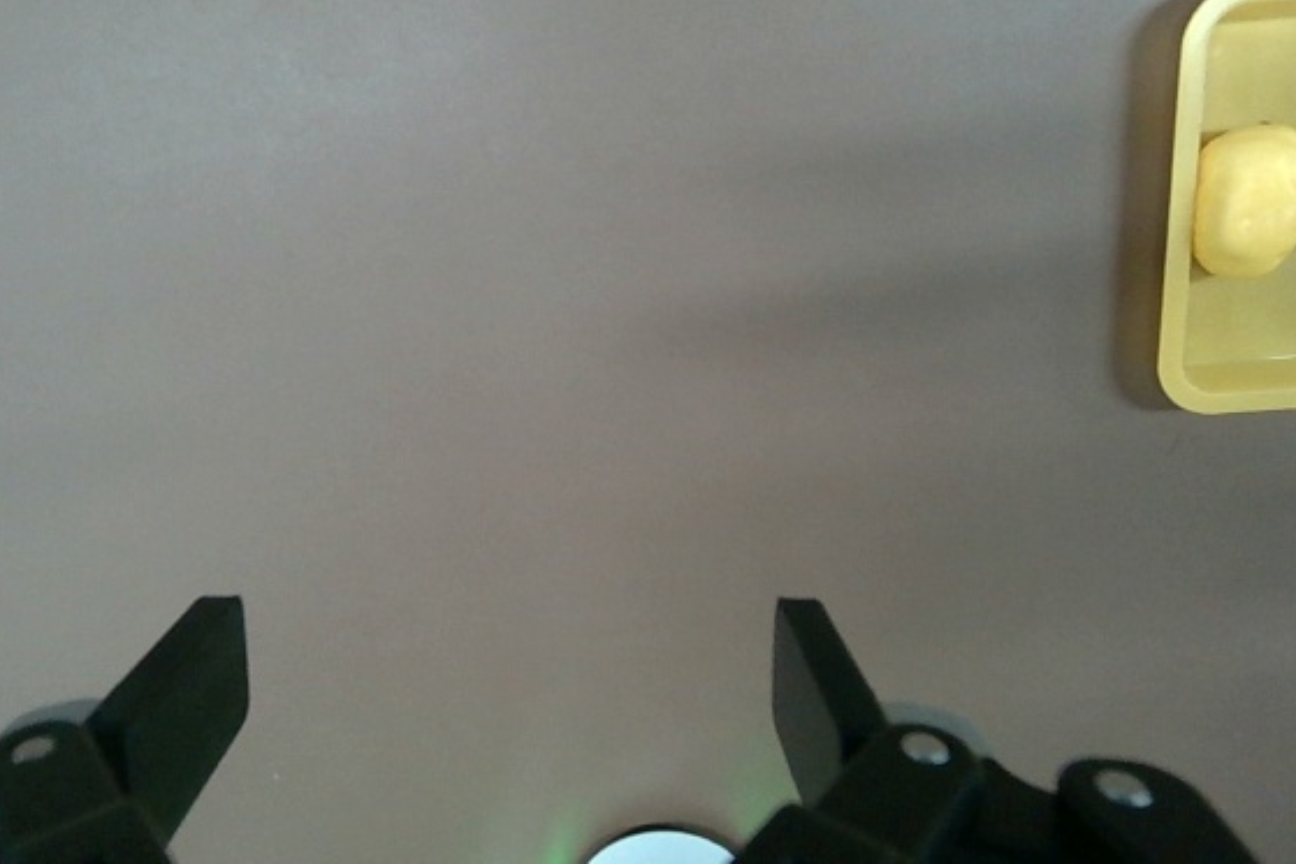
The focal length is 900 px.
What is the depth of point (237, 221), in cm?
57.6
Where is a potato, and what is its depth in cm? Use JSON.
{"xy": [1248, 200], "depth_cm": 51.0}
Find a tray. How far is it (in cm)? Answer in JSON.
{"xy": [1178, 218], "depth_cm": 53.8}
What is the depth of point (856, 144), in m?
0.551
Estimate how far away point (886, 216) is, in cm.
56.0
